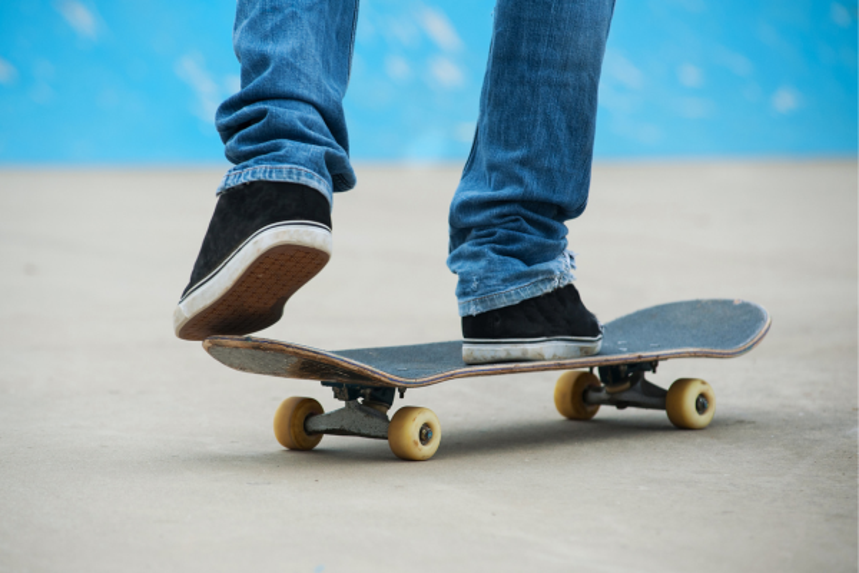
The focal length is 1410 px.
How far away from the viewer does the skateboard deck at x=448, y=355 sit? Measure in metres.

The depth is 1.886 m.

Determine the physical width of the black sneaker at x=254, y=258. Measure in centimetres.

About 12.2 cm across.

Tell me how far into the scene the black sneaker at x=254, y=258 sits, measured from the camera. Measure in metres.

1.547 m, roughly.

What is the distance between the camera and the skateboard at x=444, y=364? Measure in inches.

Roughly 71.2 in.

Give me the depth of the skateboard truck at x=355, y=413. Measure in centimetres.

About 170.8 cm from the camera.

